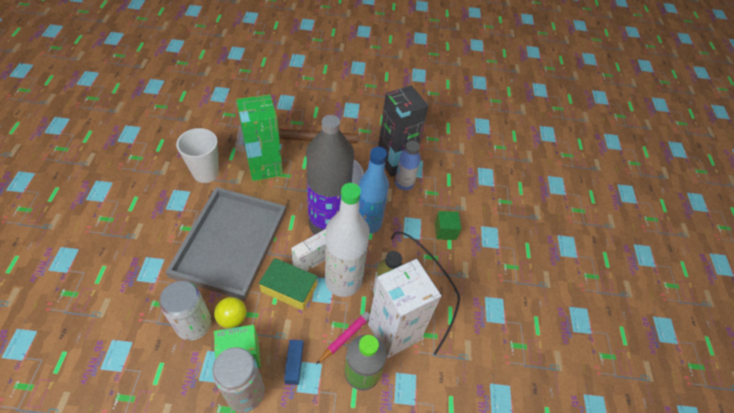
Measure the tray near <228, 243> to the sponge near <288, 283>, straight line. Answer: around 18cm
Tell me how far it is between the spot at pixel <122, 88> and the spot at pixel <276, 168>. Answer: around 51cm
How far do you reckon the bottle near <408, 166> is from the spot at pixel <357, 379>? Answer: around 47cm
Distance of the tray near <228, 243> from the lens? Answer: around 102cm
Straight-line distance, the spot at pixel <147, 257> to the spot at pixel <228, 300>? Answer: around 23cm
Depth estimate for the spot at pixel <206, 251>, please. Answer: around 101cm
What distance separates the bottle near <408, 166> from the camera? Answer: around 108cm
